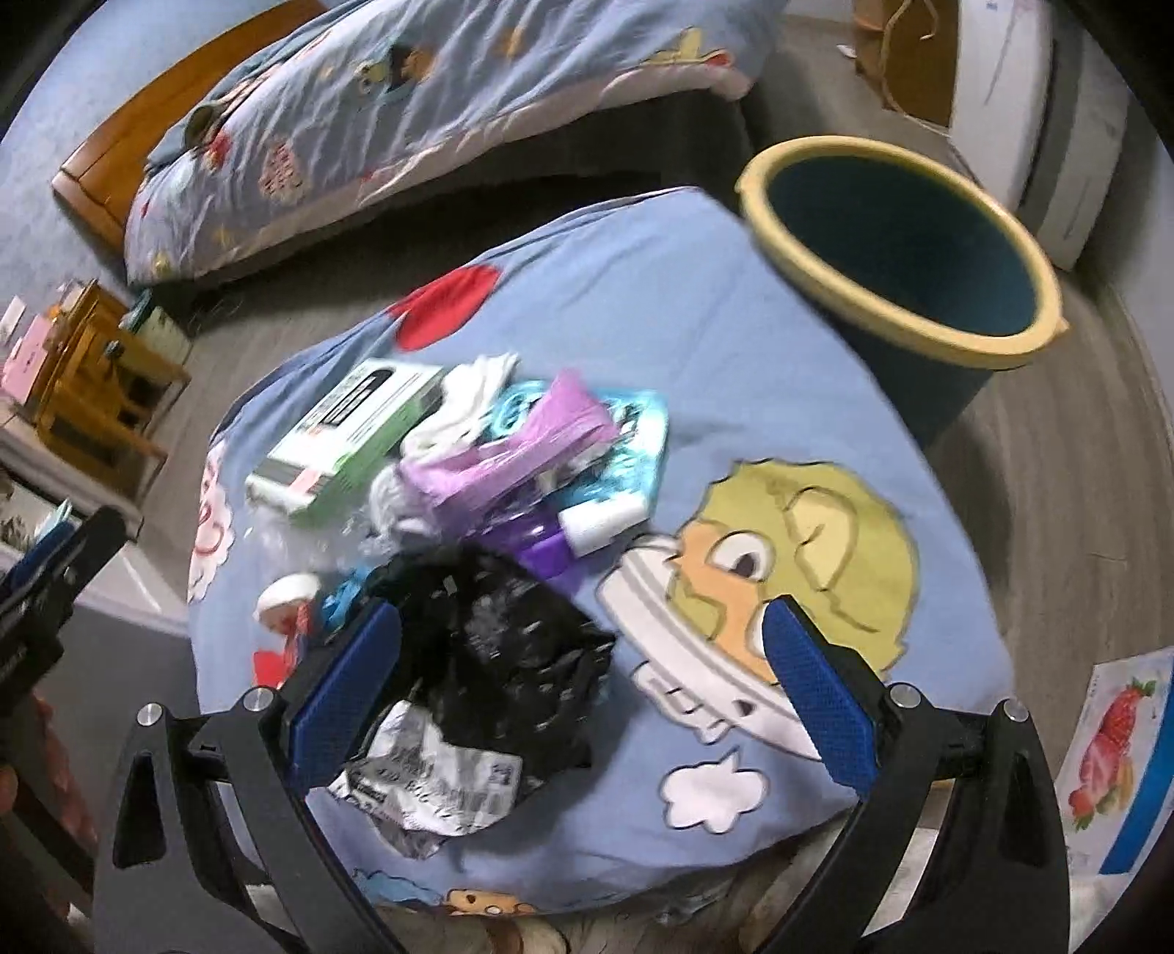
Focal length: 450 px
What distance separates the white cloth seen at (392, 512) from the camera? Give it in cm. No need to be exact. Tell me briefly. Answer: It's about 22 cm away.
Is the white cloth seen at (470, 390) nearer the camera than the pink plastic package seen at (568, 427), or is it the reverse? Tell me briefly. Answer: Pretty sure it's the pink plastic package.
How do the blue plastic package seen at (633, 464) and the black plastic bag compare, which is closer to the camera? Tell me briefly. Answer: Closer: the black plastic bag
